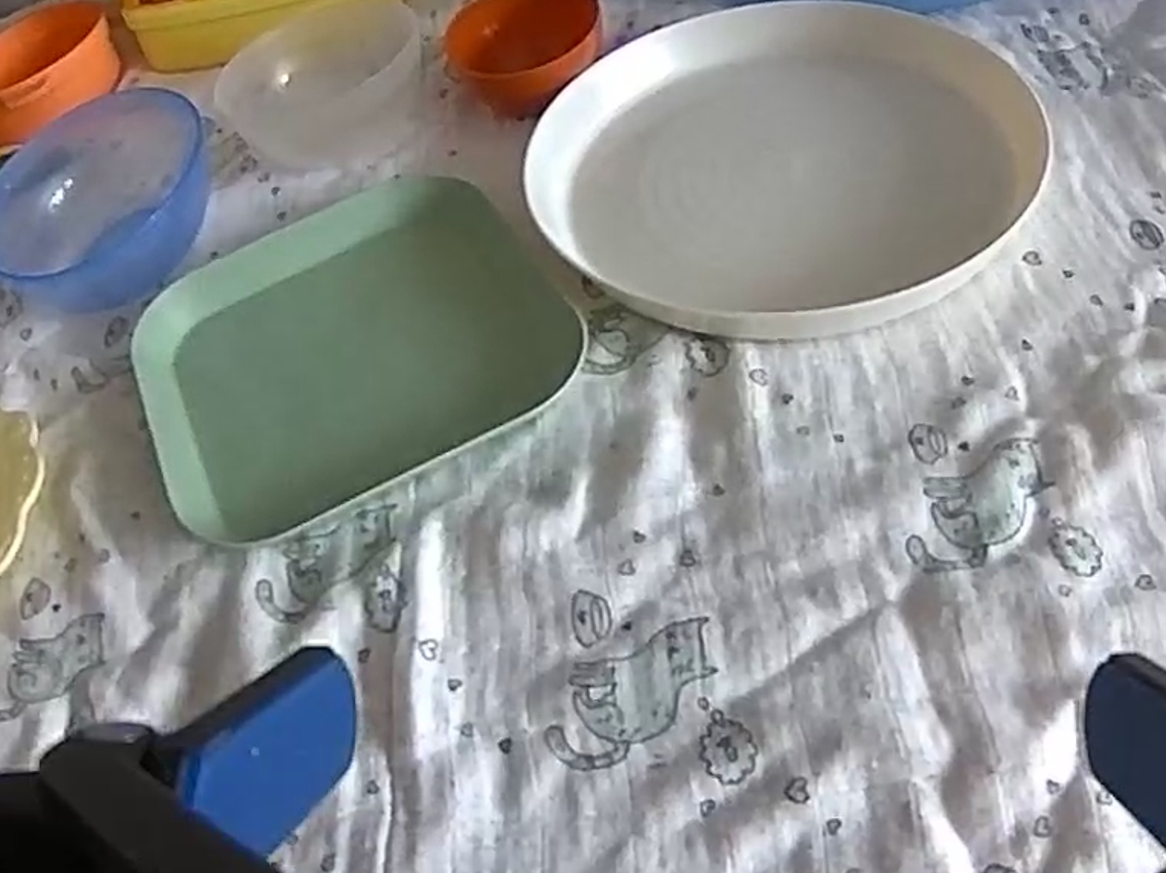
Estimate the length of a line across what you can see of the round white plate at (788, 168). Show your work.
True size ≈ 19.0 cm
Opposite edges: (525, 170), (1046, 170)
Size in the image = 1046 - 525 = 521 px
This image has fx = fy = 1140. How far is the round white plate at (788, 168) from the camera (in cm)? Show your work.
Distance from the camera = focal length × true size / size in the image = 1140 × 19.0 / 521 = 41.6 cm
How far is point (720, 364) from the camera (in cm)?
35.7
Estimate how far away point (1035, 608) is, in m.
0.282
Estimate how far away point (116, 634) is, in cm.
30.3
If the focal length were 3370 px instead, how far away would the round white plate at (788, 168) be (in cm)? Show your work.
Distance from the camera = focal length × true size / size in the image = 3370 × 19.0 / 521 = 122.9 cm
